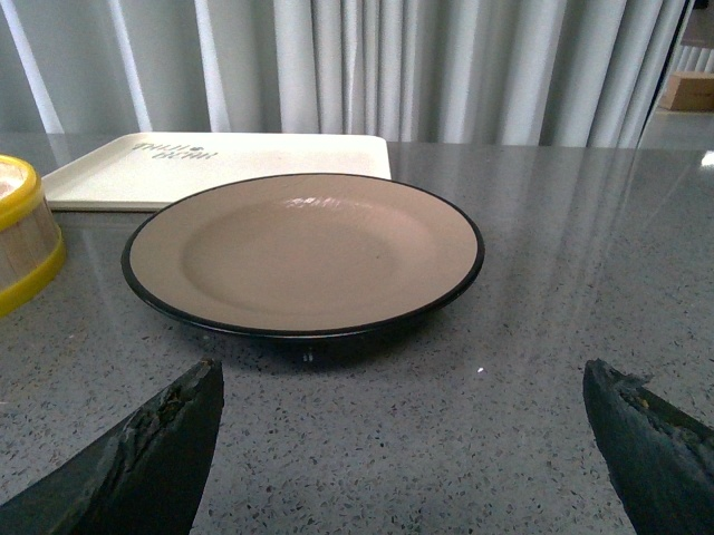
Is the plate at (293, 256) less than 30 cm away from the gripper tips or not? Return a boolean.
true
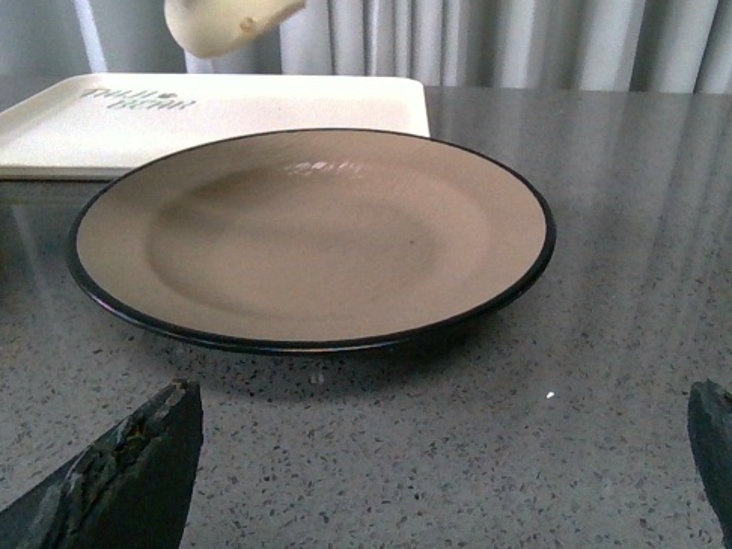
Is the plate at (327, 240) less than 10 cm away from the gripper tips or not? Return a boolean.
false
